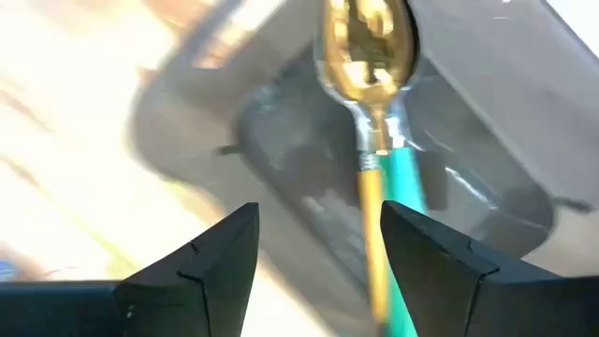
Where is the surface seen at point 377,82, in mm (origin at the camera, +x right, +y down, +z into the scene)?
(41, -43, 156)

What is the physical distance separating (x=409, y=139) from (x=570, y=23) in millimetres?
99

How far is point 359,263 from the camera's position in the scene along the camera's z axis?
193mm

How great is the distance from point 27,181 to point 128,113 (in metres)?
0.10

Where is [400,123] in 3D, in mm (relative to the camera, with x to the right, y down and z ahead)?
(54, -23, 162)

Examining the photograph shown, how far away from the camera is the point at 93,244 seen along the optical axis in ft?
0.74

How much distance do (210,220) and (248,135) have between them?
0.212 ft

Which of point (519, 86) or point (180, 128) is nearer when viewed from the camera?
point (519, 86)

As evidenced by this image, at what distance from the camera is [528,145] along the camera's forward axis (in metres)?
0.17

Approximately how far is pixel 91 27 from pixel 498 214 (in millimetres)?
287

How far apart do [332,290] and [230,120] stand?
0.13 m

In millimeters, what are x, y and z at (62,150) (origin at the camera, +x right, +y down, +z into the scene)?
(-174, -12, 222)

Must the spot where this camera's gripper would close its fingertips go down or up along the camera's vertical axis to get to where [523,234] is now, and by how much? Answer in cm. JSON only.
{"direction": "down", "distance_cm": 2.0}

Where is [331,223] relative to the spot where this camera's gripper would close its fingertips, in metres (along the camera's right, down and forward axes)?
(0.011, 0.017, 0.085)

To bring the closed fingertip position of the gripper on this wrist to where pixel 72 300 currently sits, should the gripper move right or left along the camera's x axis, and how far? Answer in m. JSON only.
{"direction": "left", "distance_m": 0.036}

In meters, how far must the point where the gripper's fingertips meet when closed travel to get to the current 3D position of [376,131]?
0.07

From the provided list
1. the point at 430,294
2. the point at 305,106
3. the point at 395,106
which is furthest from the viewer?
the point at 305,106

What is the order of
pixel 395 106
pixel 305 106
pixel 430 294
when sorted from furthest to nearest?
pixel 305 106 → pixel 395 106 → pixel 430 294

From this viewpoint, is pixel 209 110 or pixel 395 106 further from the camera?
pixel 209 110

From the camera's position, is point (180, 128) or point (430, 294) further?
point (180, 128)

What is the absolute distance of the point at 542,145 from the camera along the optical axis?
16.6 centimetres

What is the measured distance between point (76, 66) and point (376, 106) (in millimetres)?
208

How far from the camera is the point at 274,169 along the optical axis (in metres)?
0.20

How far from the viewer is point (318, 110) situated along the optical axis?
18.7cm

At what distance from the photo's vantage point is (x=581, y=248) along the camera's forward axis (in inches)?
6.54

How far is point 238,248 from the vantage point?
0.08 meters

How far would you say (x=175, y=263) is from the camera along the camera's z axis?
65 millimetres
